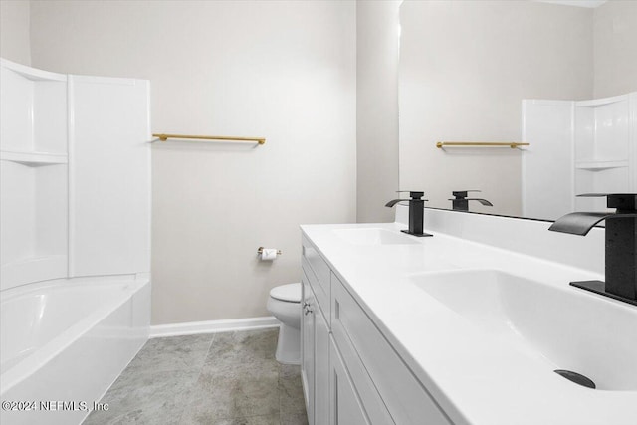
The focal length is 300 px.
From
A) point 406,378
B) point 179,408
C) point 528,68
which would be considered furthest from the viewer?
point 179,408

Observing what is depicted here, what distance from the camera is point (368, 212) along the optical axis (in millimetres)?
2113

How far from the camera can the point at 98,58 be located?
2053 millimetres

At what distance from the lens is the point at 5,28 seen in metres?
1.86

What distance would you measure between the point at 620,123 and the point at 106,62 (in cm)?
268

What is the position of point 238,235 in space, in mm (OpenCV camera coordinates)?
(-604, 173, 2260)

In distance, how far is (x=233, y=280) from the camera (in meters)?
2.26

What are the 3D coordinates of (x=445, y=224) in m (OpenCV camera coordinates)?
(0.52, 0.05, 1.24)

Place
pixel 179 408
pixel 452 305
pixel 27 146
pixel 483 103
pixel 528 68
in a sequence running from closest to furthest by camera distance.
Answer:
pixel 452 305, pixel 528 68, pixel 483 103, pixel 179 408, pixel 27 146

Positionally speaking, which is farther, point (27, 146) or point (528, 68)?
point (27, 146)

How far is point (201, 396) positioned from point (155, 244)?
1115mm

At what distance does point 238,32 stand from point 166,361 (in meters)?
2.29

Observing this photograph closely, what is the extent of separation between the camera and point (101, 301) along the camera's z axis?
1.94 metres

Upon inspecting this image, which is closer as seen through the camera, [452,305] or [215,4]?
[452,305]

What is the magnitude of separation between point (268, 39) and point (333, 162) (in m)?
1.04

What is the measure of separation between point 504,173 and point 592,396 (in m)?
0.86

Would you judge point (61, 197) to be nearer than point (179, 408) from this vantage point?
No

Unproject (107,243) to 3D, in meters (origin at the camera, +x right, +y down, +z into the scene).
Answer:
(-1.46, 0.21, 2.08)

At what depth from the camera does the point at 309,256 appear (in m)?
1.24

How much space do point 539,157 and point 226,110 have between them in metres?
1.98

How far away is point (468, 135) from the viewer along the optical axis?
1132mm

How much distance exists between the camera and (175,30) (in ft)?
7.02

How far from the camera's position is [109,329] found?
1605 millimetres
